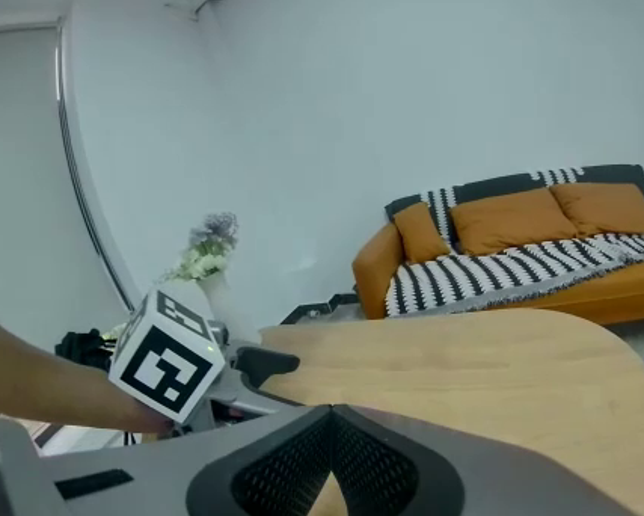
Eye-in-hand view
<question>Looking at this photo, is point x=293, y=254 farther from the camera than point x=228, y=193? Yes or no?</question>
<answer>yes</answer>
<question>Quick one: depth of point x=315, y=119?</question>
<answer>1.33 m</answer>
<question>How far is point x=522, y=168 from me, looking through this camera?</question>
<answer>0.95 m</answer>
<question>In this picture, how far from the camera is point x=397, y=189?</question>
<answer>1.28 m</answer>
